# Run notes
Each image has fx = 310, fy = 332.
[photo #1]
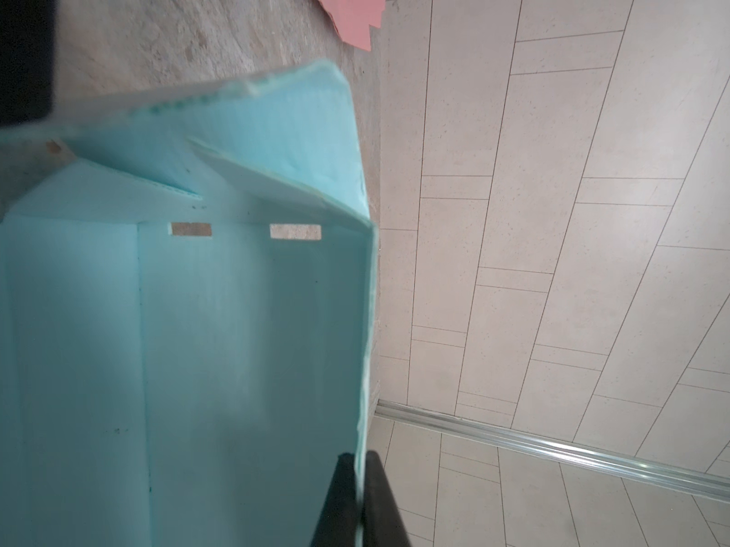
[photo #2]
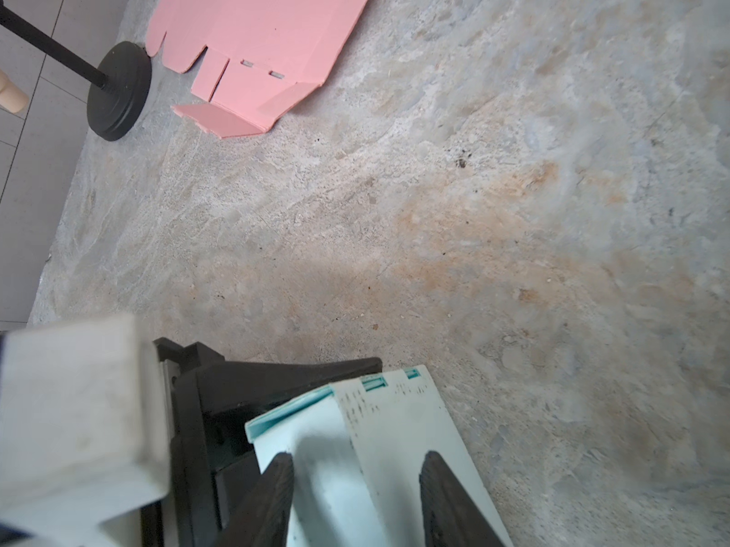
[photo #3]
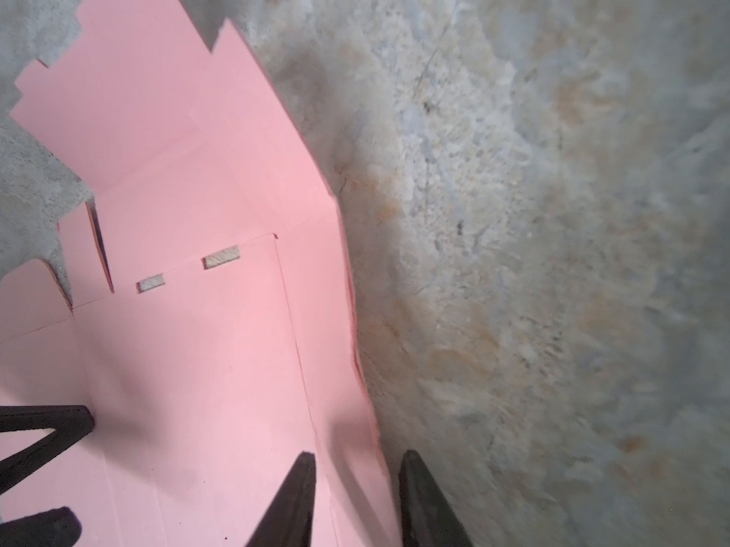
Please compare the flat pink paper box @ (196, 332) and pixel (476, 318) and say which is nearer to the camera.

Between pixel (476, 318) and the flat pink paper box @ (196, 332), the nearer to the camera turns out to be pixel (476, 318).

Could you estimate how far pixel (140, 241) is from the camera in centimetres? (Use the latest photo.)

The photo places pixel (140, 241) at a depth of 13.7 cm.

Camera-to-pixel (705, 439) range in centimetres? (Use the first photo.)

Pixel (705, 439) sits 64.5 cm from the camera.

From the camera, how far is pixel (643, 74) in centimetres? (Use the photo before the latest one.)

Pixel (643, 74) has a depth from the camera of 16.7 cm.

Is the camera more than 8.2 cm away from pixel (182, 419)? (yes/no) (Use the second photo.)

yes

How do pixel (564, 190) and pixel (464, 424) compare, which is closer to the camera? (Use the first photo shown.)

Of pixel (564, 190) and pixel (464, 424), the lower depth value goes to pixel (564, 190).

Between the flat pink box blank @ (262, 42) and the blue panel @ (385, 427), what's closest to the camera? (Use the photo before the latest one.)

The flat pink box blank @ (262, 42) and the blue panel @ (385, 427) differ in depth, and the closer of them is the blue panel.

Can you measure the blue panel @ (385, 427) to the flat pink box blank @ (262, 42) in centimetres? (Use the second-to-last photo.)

Measured point to point, the blue panel @ (385, 427) and the flat pink box blank @ (262, 42) are 32.8 cm apart.

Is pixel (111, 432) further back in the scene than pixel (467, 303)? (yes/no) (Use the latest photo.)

yes

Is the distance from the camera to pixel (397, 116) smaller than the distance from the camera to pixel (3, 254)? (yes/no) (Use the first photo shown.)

no

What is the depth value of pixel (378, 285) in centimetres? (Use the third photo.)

Looking through the camera, pixel (378, 285) is about 9.9 cm away.

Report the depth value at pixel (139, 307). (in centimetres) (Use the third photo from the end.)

The photo places pixel (139, 307) at a depth of 13.4 cm.

